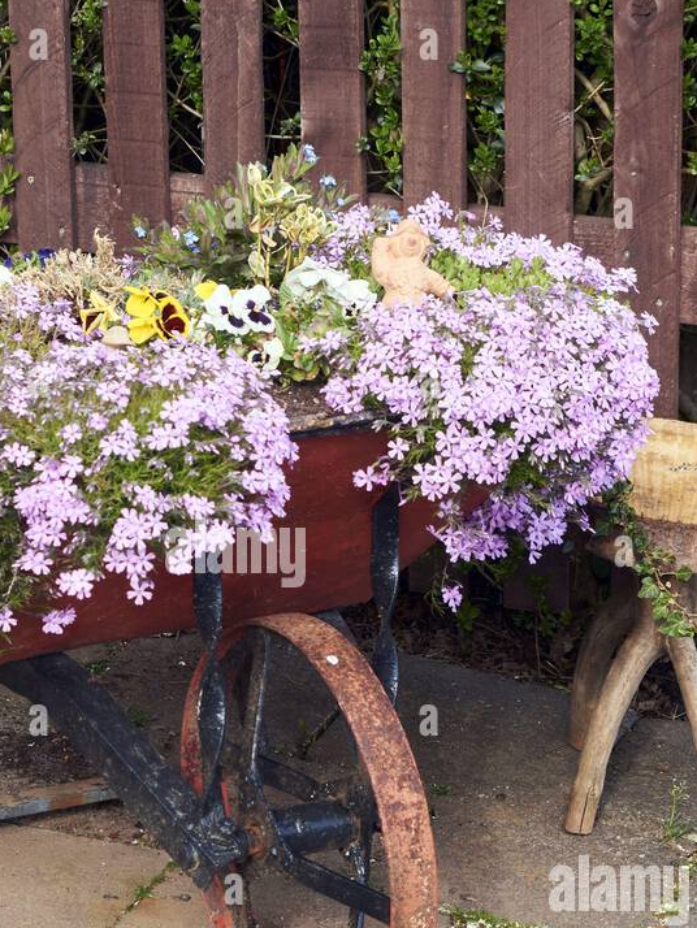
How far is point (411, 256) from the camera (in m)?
3.29
